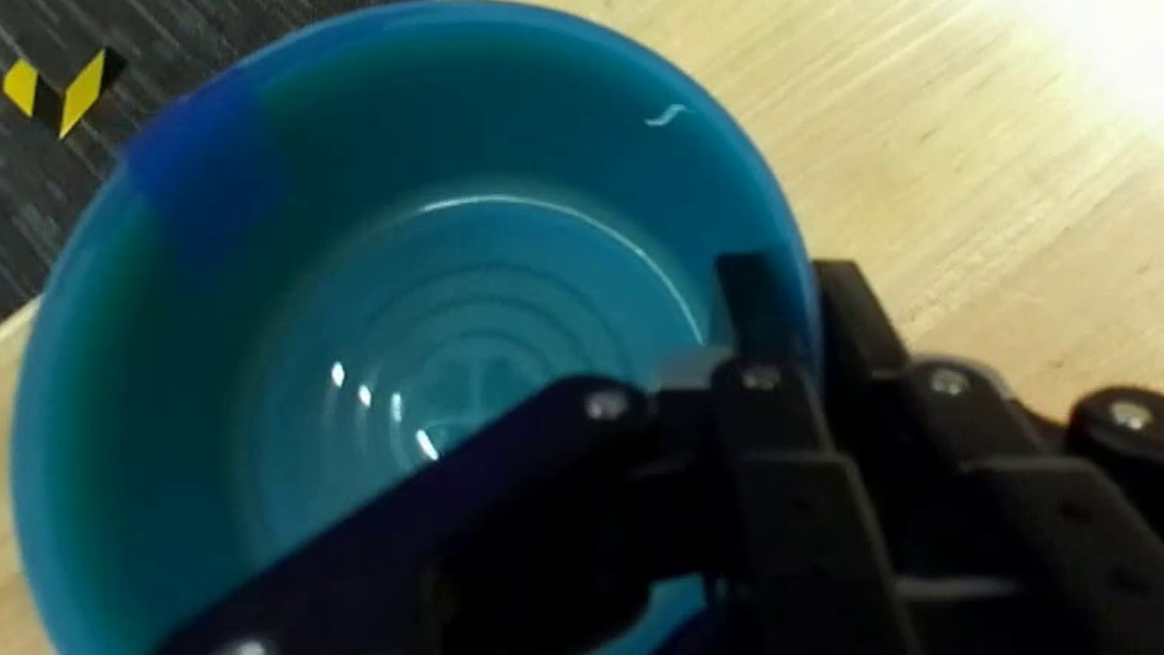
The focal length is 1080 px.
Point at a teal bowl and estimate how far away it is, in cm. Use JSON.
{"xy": [119, 452], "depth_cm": 17.7}
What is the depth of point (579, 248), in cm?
19.9
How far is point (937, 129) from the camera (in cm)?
32.5
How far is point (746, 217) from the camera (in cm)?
17.1
